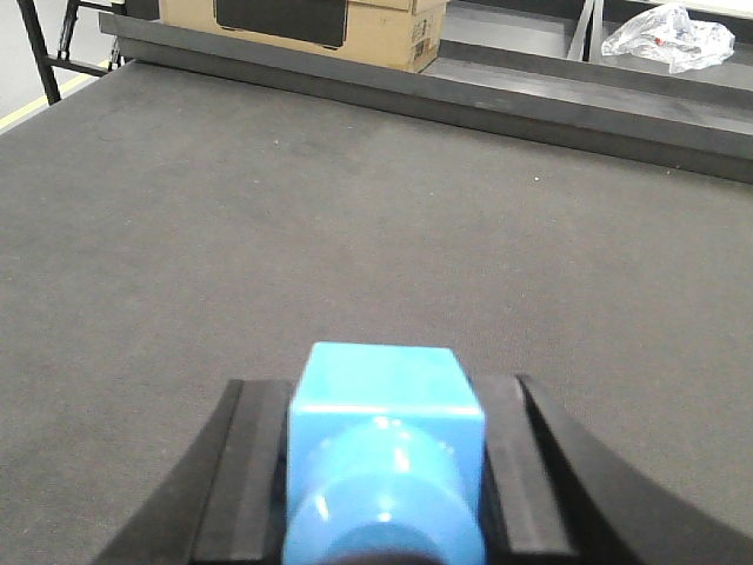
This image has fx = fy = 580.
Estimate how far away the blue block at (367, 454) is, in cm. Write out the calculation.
True size: about 3.1 cm
Endpoints: (288, 454), (482, 454)
Size in pixels = 482 - 288 = 194 px
Depth = focal length * true size / size in pixels = 580 * 3.1 / 194 = 9.3 cm
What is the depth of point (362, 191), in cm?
83.7
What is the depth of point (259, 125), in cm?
96.5
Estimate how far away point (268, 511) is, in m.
0.08
